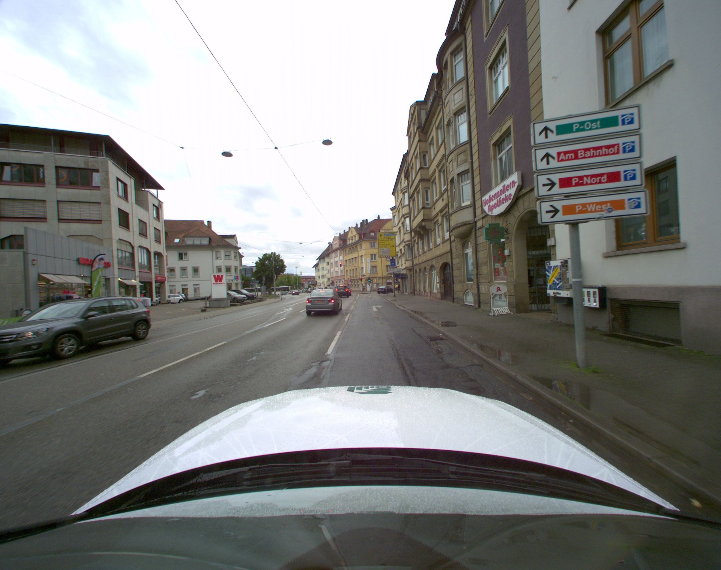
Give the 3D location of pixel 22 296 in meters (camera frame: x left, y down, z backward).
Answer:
(20.56, 0.80, -16.17)

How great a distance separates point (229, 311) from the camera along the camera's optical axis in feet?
76.4

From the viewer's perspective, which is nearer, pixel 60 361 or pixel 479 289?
pixel 60 361

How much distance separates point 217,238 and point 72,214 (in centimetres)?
3538

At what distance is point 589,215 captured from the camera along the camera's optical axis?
427 centimetres

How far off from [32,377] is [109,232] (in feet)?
81.8

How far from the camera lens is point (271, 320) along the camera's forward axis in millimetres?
12650

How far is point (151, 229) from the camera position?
33631 millimetres

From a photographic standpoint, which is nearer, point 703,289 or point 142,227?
point 703,289

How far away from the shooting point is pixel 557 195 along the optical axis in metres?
4.35

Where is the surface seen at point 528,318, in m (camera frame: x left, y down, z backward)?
(-5.48, 1.16, -9.10)

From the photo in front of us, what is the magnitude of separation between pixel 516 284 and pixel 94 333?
14.1 meters

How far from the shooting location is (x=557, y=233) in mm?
7980

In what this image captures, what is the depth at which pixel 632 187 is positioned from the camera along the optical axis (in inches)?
164

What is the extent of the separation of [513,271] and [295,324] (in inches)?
349

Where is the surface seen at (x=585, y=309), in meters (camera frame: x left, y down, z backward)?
(-5.76, 0.67, -7.09)

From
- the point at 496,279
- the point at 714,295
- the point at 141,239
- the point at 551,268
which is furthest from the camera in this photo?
the point at 141,239

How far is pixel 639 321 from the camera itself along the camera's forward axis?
5.92m

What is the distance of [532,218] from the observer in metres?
6.21

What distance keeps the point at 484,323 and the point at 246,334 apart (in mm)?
8051

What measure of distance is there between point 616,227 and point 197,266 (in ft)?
210

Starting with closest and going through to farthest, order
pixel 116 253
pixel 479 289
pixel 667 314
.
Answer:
pixel 667 314 → pixel 479 289 → pixel 116 253

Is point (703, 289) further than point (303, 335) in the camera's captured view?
No
